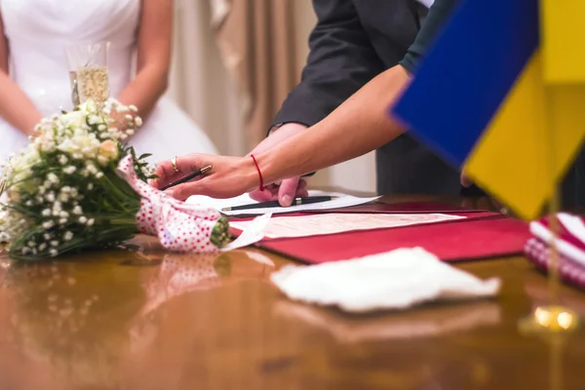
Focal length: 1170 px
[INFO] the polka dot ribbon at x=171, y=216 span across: 0.05 m
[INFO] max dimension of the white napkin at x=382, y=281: 0.20 m
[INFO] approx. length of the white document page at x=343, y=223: 0.29 m
